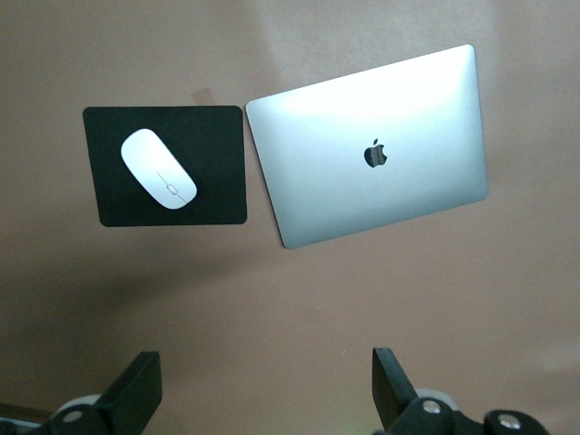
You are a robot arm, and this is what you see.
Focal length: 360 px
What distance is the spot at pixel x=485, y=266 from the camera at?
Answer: 551 mm
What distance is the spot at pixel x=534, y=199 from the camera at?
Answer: 524 mm
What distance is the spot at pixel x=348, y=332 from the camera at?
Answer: 573 mm
